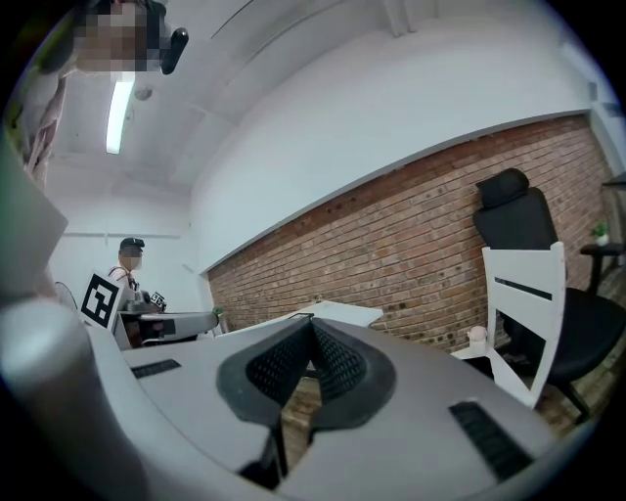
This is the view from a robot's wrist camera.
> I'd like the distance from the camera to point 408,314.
About 77.9 centimeters.
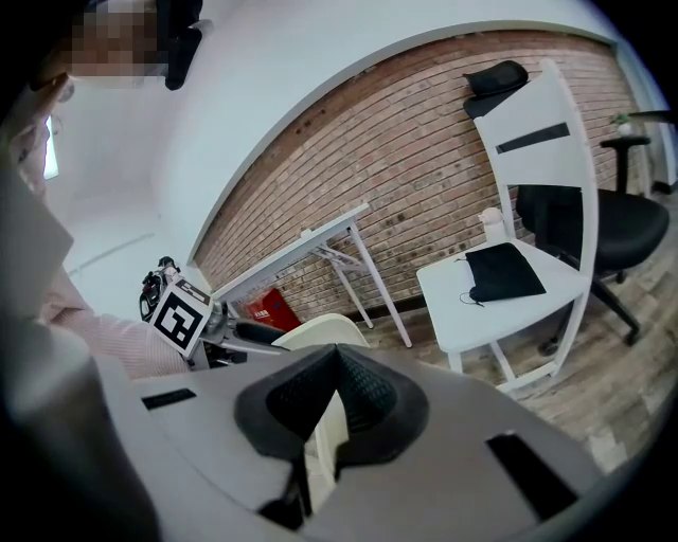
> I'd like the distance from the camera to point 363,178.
About 79.4 centimeters.
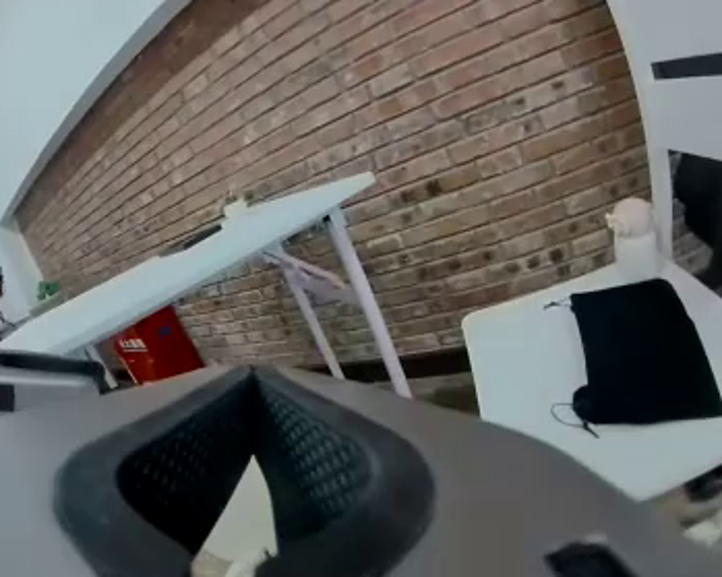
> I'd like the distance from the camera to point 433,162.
About 77.7 centimeters.
